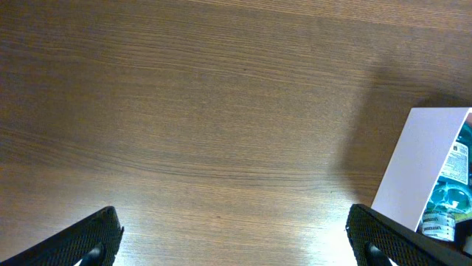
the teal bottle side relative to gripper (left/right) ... right
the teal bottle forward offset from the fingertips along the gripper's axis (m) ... 0.170
